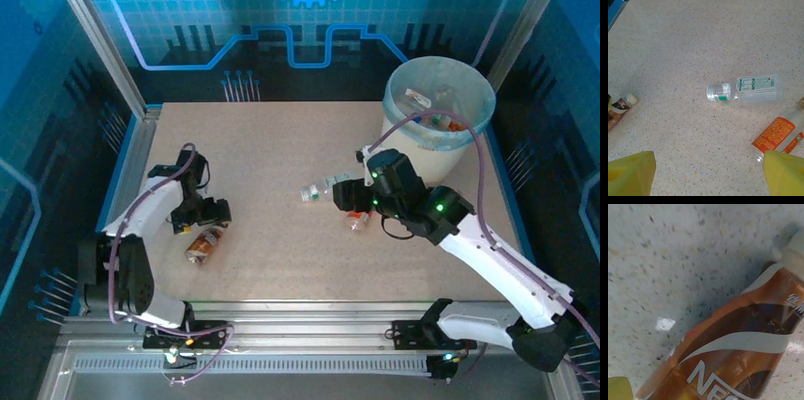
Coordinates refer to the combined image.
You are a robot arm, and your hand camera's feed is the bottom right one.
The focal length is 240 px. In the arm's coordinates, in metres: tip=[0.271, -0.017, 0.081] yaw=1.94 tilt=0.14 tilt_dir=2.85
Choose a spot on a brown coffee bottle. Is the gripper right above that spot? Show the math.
Brown coffee bottle: pixel (737, 365)
Going straight down, the gripper lands at: (737, 363)
Offset right in the picture ≈ 0.001 m
Offset up in the picture ≈ -0.001 m
Picture right, in the arm's axes = (cos(yaw), sin(yaw)) = (cos(1.94), sin(1.94)) = (-0.361, 0.933)
Picture up, in the arm's axes = (-sin(yaw), cos(yaw)) = (-0.933, -0.361)
Move = offset right · picture right + offset up · picture up = 0.001 · (-0.361, 0.933) + (-0.001) · (-0.933, -0.361) = (0.001, 0.001) m
Goal = tip + move = (0.271, -0.017) + (0.001, 0.001) = (0.272, -0.016) m
Distance to move = √(0.001² + 0.001²) = 0.001 m
Lined up (within 0.02 m)? 0.001 < 0.02, so yes
